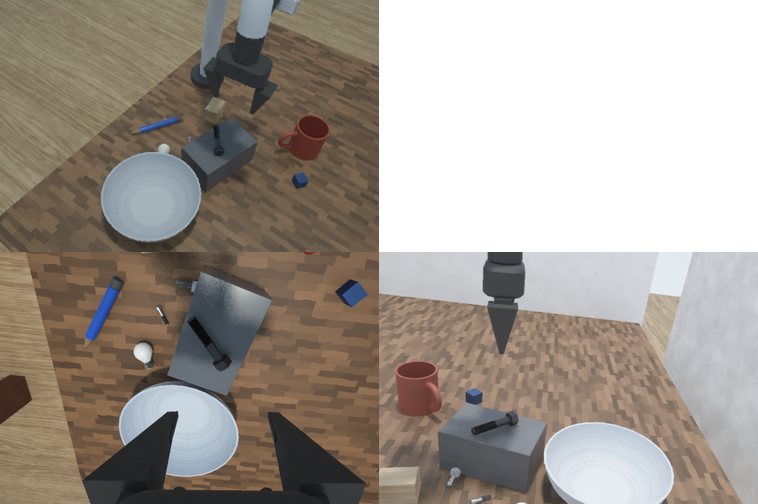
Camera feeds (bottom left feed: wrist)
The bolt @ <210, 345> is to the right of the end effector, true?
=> Nope.
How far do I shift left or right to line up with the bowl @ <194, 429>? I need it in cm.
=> 5.0 to the left
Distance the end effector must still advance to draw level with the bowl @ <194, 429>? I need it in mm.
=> 195
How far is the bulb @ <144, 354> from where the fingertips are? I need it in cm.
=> 21.0
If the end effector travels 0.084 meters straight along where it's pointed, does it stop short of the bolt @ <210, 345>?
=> Yep.
